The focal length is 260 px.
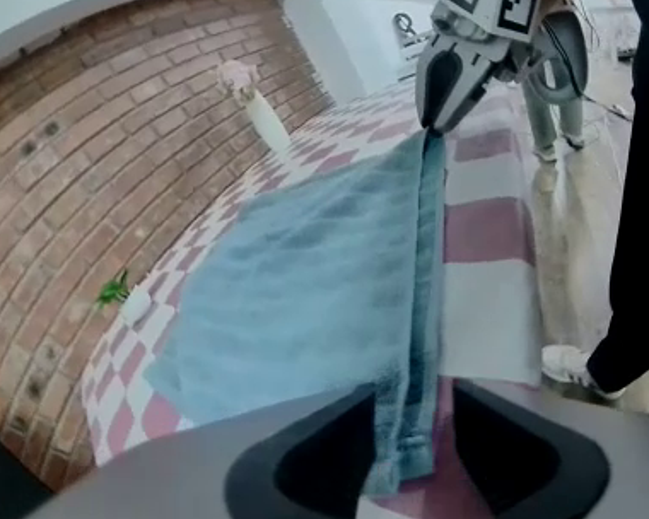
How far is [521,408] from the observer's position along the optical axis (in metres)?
0.061

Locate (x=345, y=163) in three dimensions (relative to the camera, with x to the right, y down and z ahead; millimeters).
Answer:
(29, -157, 407)

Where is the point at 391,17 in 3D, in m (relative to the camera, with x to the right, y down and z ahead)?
(0.444, -2.243, 1.801)

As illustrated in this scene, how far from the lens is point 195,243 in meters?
0.585

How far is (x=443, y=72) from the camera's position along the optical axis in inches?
9.48

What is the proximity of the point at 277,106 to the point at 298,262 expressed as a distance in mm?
991

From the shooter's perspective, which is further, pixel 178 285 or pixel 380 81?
pixel 380 81

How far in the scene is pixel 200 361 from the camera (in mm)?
239

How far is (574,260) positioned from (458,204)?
3.528ft

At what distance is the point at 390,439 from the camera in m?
0.115

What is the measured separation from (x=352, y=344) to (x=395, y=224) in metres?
0.108

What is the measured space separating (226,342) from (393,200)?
203 millimetres

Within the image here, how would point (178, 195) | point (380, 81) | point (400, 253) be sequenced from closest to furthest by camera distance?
1. point (400, 253)
2. point (178, 195)
3. point (380, 81)

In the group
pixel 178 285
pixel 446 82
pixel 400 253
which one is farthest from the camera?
pixel 178 285

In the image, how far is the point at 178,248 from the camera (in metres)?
0.656

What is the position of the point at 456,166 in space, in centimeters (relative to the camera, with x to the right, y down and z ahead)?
(13.2, -9.9, 23.2)

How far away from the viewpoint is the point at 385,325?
155 mm

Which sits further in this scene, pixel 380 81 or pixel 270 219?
pixel 380 81

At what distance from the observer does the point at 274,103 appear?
991 millimetres

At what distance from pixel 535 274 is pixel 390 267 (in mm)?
101

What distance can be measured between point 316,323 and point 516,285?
0.138m

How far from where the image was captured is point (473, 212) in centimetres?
17.5

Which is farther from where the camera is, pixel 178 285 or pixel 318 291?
pixel 178 285
